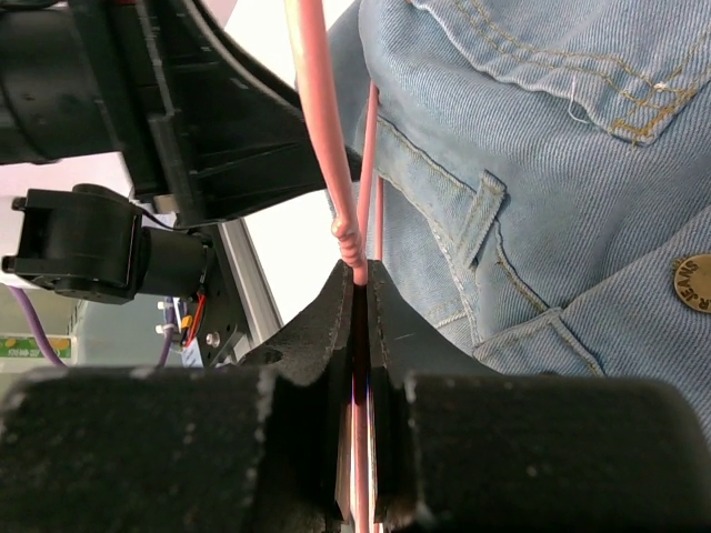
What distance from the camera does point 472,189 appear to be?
0.584 ft

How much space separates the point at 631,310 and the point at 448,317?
9.2cm

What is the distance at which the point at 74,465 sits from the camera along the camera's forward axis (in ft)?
0.12

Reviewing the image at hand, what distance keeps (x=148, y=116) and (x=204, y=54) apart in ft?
0.11

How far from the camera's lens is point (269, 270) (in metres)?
0.39

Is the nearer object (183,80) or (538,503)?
(538,503)

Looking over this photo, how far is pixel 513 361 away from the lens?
0.16 meters

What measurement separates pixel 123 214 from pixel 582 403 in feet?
1.27

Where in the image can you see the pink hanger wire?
(317, 111)

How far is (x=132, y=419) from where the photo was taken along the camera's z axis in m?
0.04

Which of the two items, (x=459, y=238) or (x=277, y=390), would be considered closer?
(x=277, y=390)

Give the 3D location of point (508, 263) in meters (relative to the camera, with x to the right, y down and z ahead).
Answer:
(0.057, -0.002, 0.165)

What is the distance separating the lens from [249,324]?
14.64 inches

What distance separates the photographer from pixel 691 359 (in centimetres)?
12.1

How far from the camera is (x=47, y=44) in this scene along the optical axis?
15.7 centimetres

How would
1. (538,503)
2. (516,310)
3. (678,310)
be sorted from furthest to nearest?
1. (516,310)
2. (678,310)
3. (538,503)

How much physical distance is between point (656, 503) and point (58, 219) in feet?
1.28

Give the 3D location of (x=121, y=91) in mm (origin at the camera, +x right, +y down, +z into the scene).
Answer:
(-86, -65, 158)
